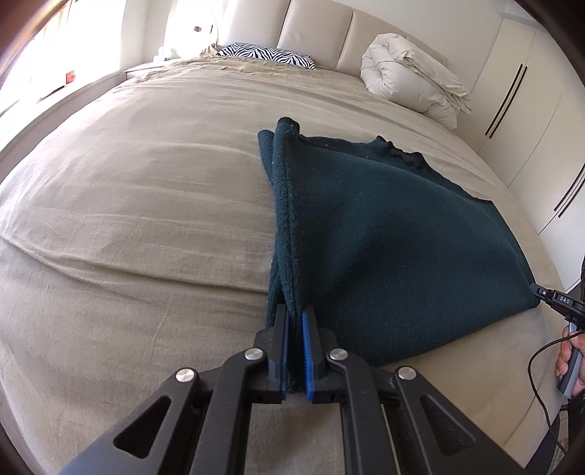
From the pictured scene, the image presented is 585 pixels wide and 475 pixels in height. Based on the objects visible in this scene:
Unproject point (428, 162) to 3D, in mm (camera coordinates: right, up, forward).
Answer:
(299, 191, 396)

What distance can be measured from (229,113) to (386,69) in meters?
1.178

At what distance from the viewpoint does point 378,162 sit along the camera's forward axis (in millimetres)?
256

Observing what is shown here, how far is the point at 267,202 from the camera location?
18.0cm

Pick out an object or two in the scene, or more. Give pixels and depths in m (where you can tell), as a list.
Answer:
- zebra-print pillow (267, 55)
- dark teal fleece garment (384, 234): 0.175 m
- bed sheet (146, 219): 0.136 m
- rolled white duvet (413, 77): 0.803 m

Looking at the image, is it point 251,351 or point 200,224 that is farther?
point 200,224

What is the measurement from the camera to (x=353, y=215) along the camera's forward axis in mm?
180

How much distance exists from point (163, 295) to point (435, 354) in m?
0.199

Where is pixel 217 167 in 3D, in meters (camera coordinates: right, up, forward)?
(-0.069, 0.077, 0.191)

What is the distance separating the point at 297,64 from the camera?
99.3 centimetres

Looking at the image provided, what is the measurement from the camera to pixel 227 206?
0.165m

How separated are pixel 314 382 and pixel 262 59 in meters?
1.463

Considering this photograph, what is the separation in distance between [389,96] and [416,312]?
50.40 inches

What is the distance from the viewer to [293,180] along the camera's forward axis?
0.600 ft

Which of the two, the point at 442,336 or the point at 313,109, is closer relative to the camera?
the point at 442,336

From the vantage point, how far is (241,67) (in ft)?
2.140

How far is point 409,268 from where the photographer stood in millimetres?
166
